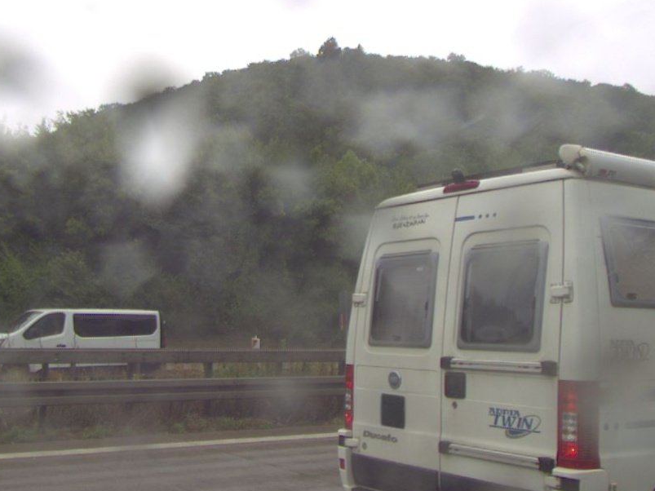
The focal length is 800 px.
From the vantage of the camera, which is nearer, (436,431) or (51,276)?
(436,431)

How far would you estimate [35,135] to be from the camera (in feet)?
130

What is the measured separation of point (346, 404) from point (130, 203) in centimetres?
3717

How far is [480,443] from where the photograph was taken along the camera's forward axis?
4000mm

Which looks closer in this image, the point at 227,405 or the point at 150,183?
the point at 227,405

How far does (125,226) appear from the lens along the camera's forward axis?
130 feet

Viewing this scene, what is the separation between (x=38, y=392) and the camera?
10340 mm

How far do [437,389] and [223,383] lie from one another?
1.38 meters

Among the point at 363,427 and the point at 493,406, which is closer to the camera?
the point at 363,427

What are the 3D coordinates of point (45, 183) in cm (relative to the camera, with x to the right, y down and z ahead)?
(-1392, -304, 3829)

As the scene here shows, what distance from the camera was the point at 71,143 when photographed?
38.4 metres

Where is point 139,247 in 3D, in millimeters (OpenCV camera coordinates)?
(-9519, 53, 39728)

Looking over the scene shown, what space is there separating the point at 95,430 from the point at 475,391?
7.39 m

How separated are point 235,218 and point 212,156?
3604 mm

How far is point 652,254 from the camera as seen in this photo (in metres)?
5.49

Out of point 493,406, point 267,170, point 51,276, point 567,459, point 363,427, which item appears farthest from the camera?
point 267,170

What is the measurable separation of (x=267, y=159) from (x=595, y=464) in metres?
41.5

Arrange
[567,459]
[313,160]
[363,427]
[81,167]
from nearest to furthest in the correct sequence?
[363,427], [567,459], [81,167], [313,160]

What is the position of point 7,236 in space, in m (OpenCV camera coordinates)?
(-15.41, -0.53, 36.95)

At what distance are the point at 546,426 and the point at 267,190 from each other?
39510 millimetres

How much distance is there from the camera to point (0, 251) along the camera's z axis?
1368 inches

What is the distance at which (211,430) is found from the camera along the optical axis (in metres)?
4.61

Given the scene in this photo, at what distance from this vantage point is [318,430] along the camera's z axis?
402 cm
